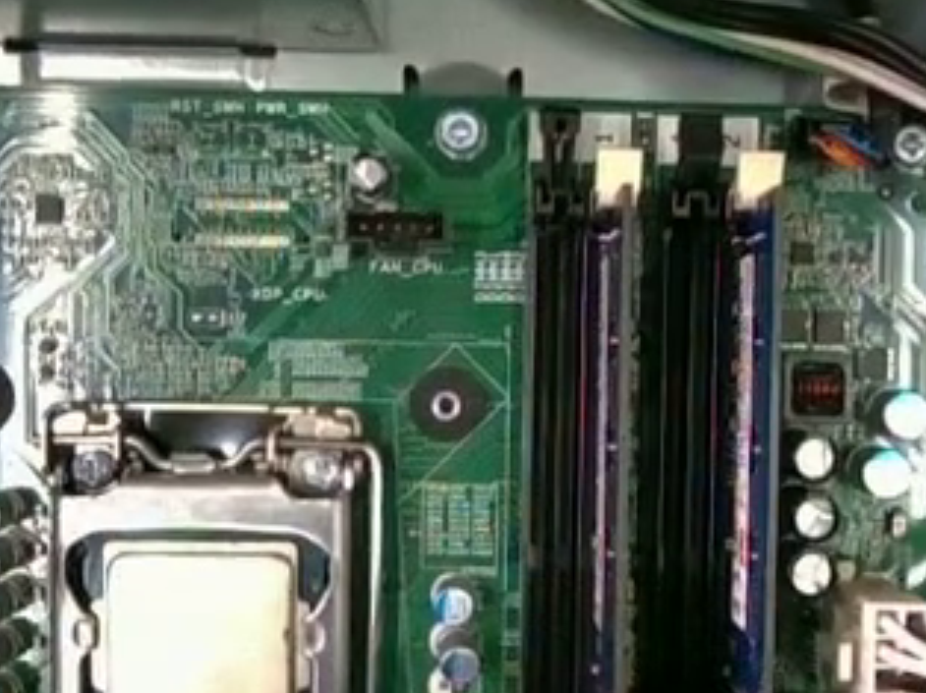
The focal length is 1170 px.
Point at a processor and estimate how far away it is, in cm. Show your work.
Pixel: (199, 647)
Opposite edges: (98, 644), (296, 644)
Apparent span = 296 - 98 = 198 px
Physical span: about 3.1 cm
Depth = focal length * physical span / apparent span = 1170 * 3.1 / 198 = 18.3 cm
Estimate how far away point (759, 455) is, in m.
0.168
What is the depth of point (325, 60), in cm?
19.4
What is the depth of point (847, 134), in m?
0.182
